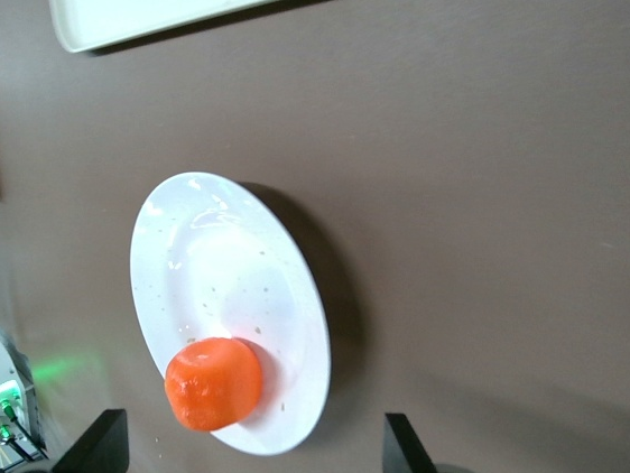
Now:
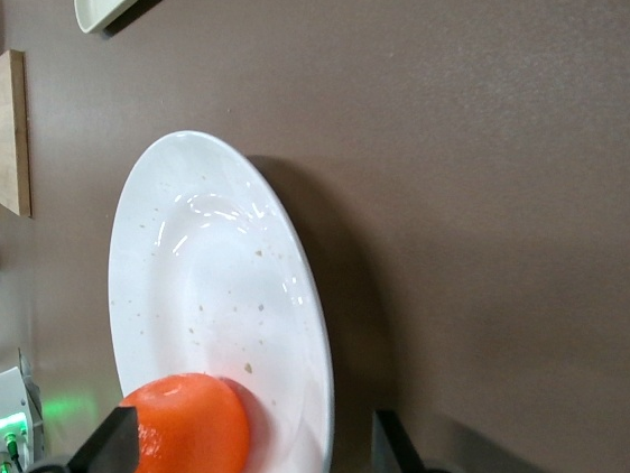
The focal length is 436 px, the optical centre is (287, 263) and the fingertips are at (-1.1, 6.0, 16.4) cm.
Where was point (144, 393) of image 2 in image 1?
[184, 357]
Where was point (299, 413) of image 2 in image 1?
[300, 357]
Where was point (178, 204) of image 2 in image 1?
[191, 217]
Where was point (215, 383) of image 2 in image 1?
[235, 344]
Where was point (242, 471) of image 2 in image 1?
[260, 398]
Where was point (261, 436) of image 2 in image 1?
[271, 374]
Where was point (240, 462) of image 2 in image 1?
[258, 392]
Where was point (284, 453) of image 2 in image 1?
[291, 383]
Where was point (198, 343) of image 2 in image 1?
[212, 314]
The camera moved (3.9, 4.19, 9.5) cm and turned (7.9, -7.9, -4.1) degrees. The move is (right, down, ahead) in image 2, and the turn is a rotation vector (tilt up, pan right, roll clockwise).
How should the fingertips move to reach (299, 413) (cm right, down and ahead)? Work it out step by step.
In image 1: (300, 357)
Lens distortion: small
Without the rotation = (300, 357) rotated by (-7.9, 7.9, 4.1) degrees = (353, 427)
Disparity in x = 353 − 299 = 54 px
Pixels from centre = 353 − 287 = 66 px
Depth = (focal length × move right − pixels from centre × move ahead) ÷ disparity = (436 × 3.9 − 66 × 9.5) ÷ 54 = (1700.4 − 627) ÷ 54 = 1073.4 ÷ 54 = 19.9 cm
Right of the camera = (x − centre x) × depth ÷ focal length = (299 − 287) × 19.9 ÷ 436 = 0.5 cm
Down from the camera = (y − centre y) × depth ÷ focal length = (413 − 263) × 19.9 ÷ 436 = 6.8 cm
From the fingertips = (right, down, depth) − fingertips = (0.5, 6.8, 19.9) − (-1.1, 6.0, 16.4) = (1.6, 0.8, 3.5) cm
Is that point where the fingertips would close? no
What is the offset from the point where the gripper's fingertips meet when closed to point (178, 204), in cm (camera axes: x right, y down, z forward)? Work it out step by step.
In image 1: (191, 217)
Lens distortion: small
Without the rotation = (191, 217) rotated by (-7.9, 7.9, 4.1) degrees = (254, 273)
Disparity in x = 254 − 178 = 76 px
Pixels from centre = 254 − 287 = -33 px
Depth = (focal length × move right − pixels from centre × move ahead) ÷ disparity = (436 × 3.9 − (-33) × 9.5) ÷ 76 = (1700.4 − (-313.5)) ÷ 76 = 2013.9 ÷ 76 = 26.5 cm
Right of the camera = (x − centre x) × depth ÷ focal length = (178 − 287) × 26.5 ÷ 436 = -6.6 cm
Down from the camera = (y − centre y) × depth ÷ focal length = (204 − 263) × 26.5 ÷ 436 = -3.6 cm
From the fingertips = (right, down, depth) − fingertips = (-6.6, -3.6, 26.5) − (-1.1, 6.0, 16.4) = (-5.5, -9.6, 10.1) cm
Is that point where the fingertips would close? no
